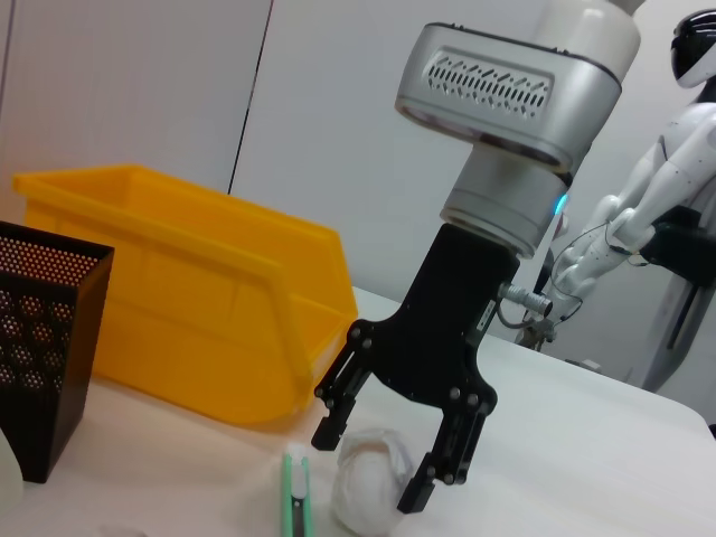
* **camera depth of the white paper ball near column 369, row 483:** 369 mm
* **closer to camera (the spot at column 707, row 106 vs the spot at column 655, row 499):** the spot at column 655, row 499
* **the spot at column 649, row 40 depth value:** 2244 mm
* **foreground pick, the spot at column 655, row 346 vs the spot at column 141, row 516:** the spot at column 141, row 516
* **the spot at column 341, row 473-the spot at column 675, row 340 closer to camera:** the spot at column 341, row 473
